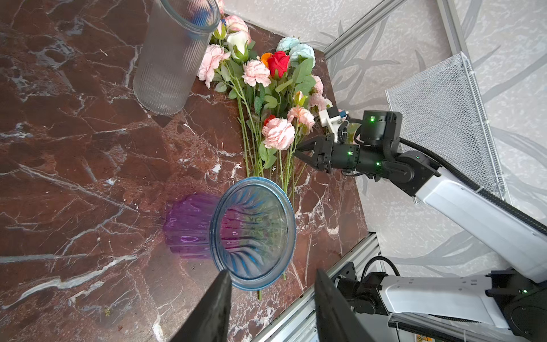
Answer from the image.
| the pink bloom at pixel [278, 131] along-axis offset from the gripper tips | 36 centimeters |
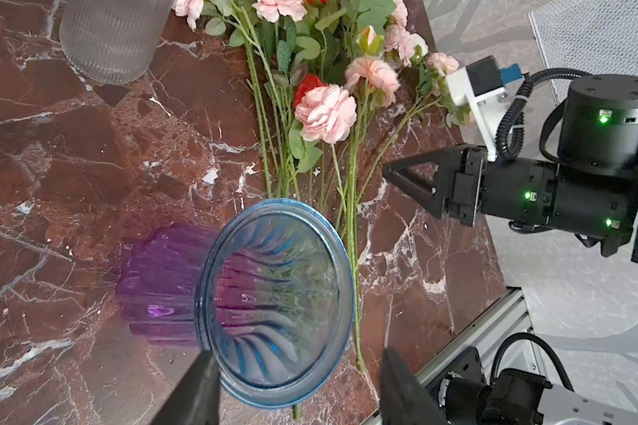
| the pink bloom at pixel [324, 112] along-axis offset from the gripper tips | 36 centimeters |
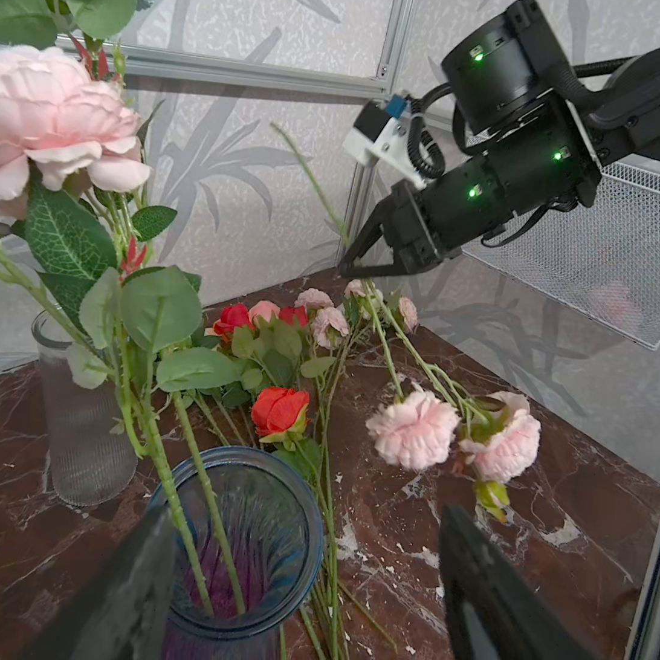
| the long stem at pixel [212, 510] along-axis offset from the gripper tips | 11 centimeters |
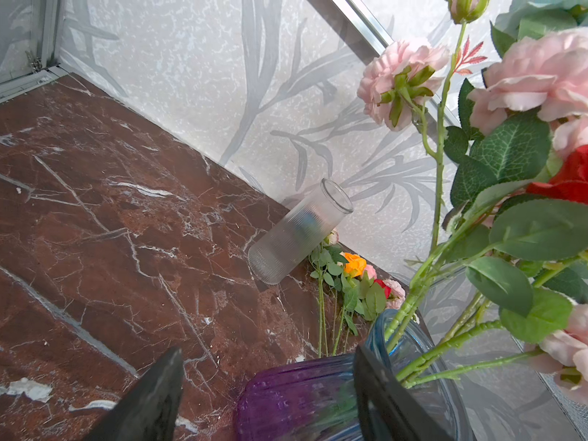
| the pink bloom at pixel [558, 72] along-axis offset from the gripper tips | 11 centimeters |
